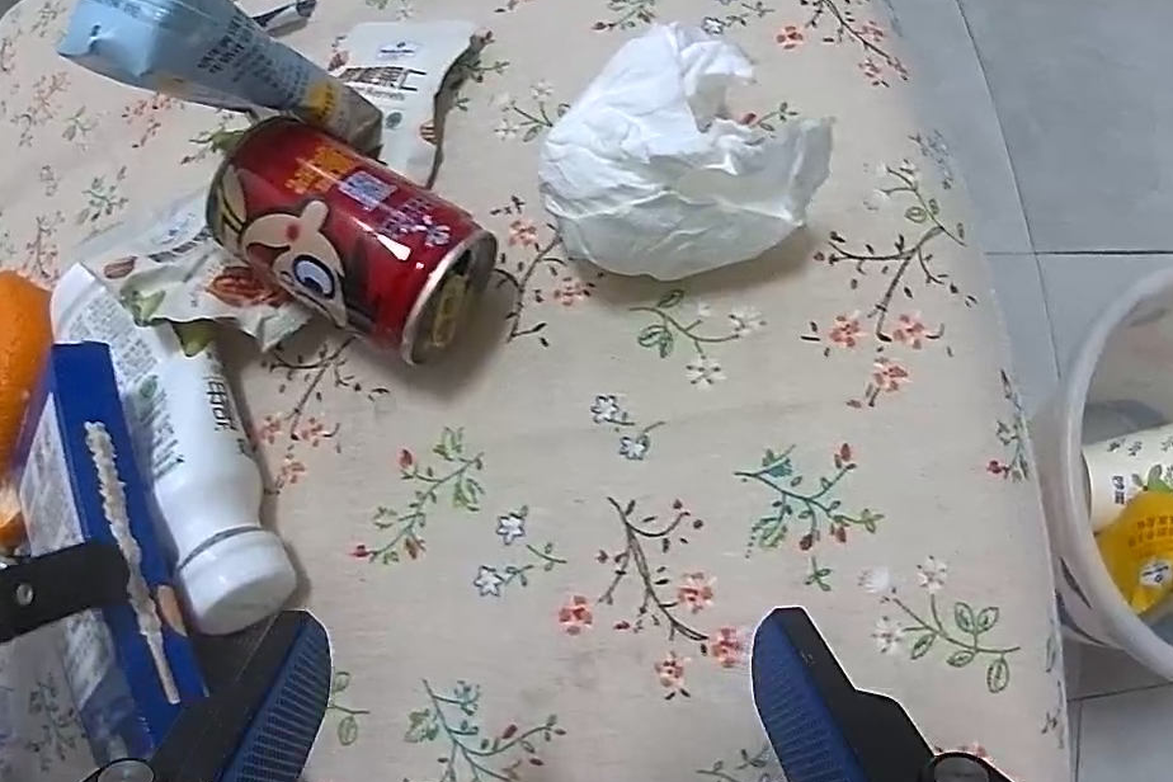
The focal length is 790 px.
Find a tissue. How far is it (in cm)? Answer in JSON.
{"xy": [654, 184], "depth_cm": 20.4}
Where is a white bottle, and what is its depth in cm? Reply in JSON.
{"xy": [231, 569], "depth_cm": 22.5}
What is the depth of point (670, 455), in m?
0.229
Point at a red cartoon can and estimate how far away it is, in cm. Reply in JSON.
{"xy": [351, 236], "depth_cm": 21.6}
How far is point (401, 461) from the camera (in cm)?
25.3
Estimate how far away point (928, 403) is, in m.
0.209
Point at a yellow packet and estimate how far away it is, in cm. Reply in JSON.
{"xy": [1169, 540], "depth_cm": 30.7}
